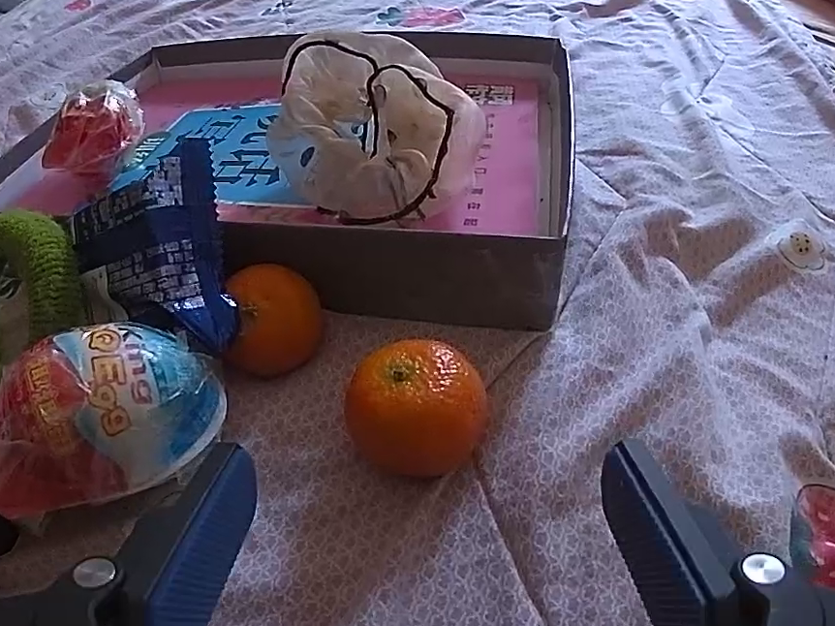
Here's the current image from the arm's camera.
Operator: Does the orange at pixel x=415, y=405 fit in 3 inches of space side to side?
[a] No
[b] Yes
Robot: [b]
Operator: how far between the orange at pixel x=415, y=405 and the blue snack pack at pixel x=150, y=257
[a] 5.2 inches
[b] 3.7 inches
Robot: [b]
